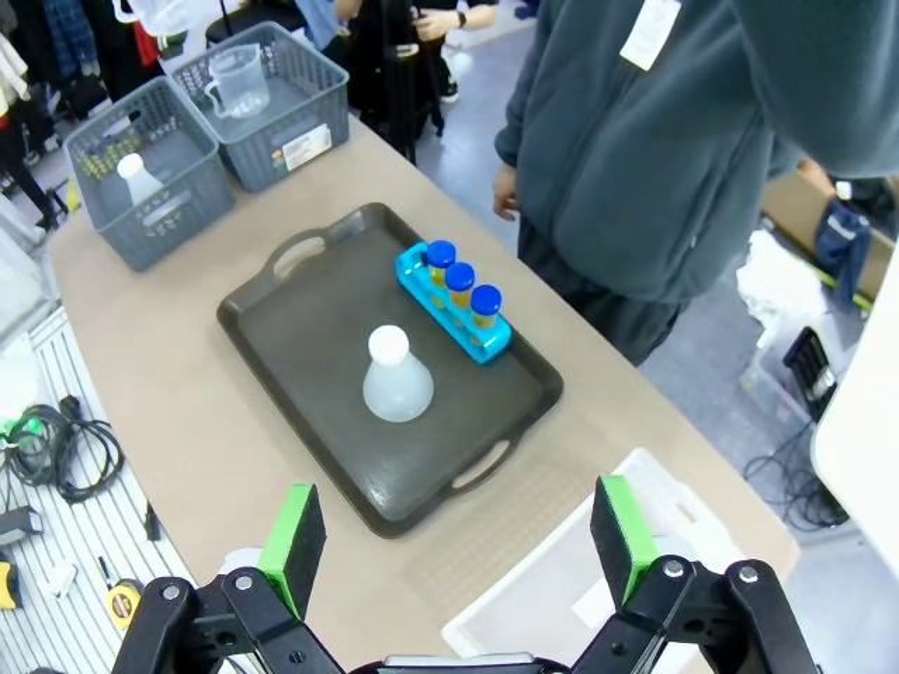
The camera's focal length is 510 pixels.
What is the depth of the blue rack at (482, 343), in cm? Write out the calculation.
Physical span ≈ 17.7 cm
Edges: (403, 252), (500, 350)
Span in the image = √((500 - 403)² + (350 - 252)²) = 138 px
Distance = focal length × physical span / span in the image = 510 × 17.7 / 138 = 65.4 cm
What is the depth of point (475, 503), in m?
0.57
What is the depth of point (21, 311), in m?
1.55
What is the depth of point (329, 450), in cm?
58.6
